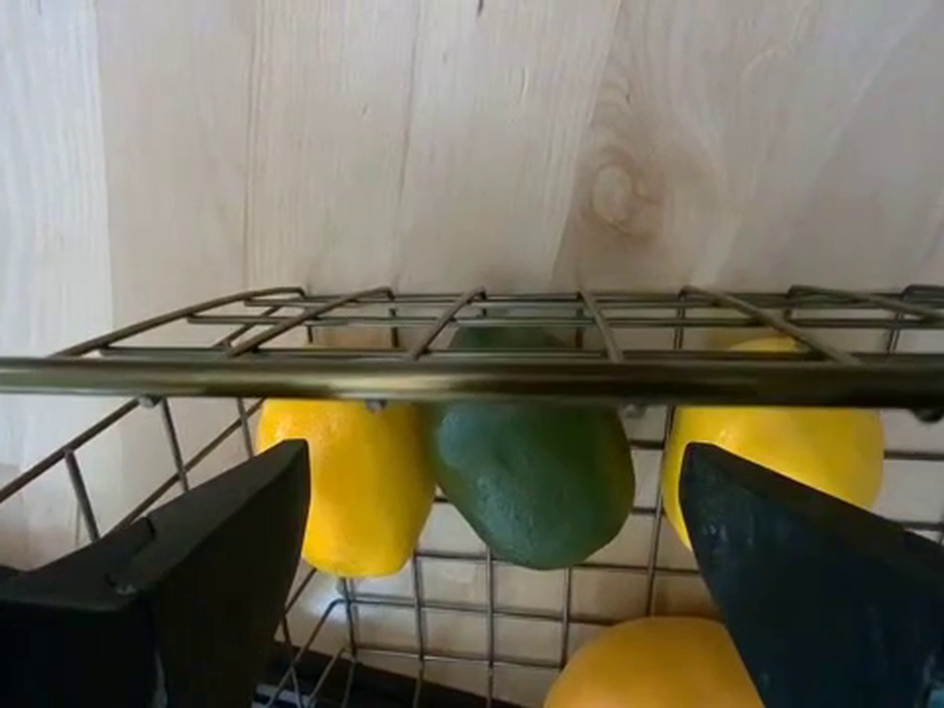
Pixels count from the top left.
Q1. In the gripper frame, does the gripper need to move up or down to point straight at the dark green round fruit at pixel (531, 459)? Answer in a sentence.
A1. In the gripper frame, pointing straight at the dark green round fruit at pixel (531, 459) requires the gripper to move down.

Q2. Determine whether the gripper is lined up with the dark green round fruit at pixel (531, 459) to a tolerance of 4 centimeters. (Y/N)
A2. Y

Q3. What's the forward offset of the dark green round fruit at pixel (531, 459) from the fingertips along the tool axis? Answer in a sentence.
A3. The fingertips would draw level with the dark green round fruit at pixel (531, 459) after a forward move of 4.5 centimeters.

